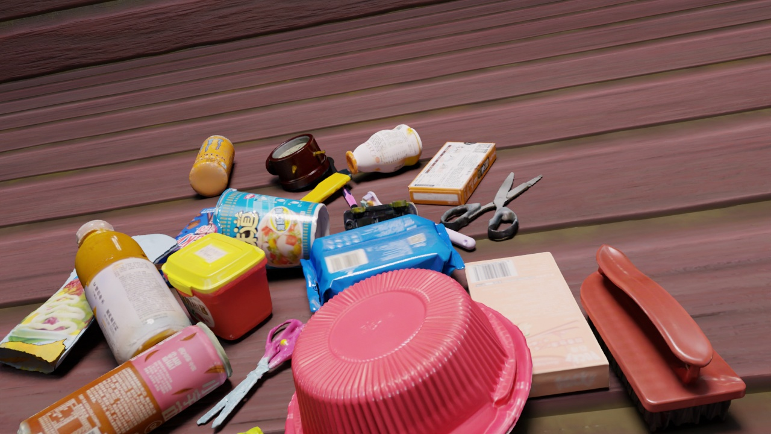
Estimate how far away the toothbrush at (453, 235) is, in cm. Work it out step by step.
Opposite edges: (362, 196), (475, 244)
Real size parallel to the image plane ≈ 14.6 cm
Apparent size = √((475 − 362)² + (244 − 196)²) = 123 px
Focal length ≈ 550 px
Depth = focal length × real size ÷ apparent size = 550 × 14.6 ÷ 123 = 65.3 cm
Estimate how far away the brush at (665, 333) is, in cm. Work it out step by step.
Opposite edges: (596, 255), (724, 415)
Real size parallel to the image plane ≈ 15.0 cm
Apparent size = √((724 − 596)² + (415 − 255)²) = 205 px
Depth = focal length × real size ÷ apparent size = 550 × 15.0 ÷ 205 = 40.2 cm
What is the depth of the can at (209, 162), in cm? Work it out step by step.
Opposite edges: (226, 138), (201, 195)
Real size parallel to the image plane ≈ 10.3 cm
Apparent size = √((226 − 201)² + (195 − 138)²) = 62 px
Depth = focal length × real size ÷ apparent size = 550 × 10.3 ÷ 62 = 91.4 cm
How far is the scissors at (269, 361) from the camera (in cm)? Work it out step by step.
Opposite edges: (299, 320), (212, 428)
Real size parallel to the image plane ≈ 12.0 cm
Apparent size = √((299 − 212)² + (428 − 320)²) = 139 px
Depth = focal length × real size ÷ apparent size = 550 × 12.0 ÷ 139 = 47.5 cm
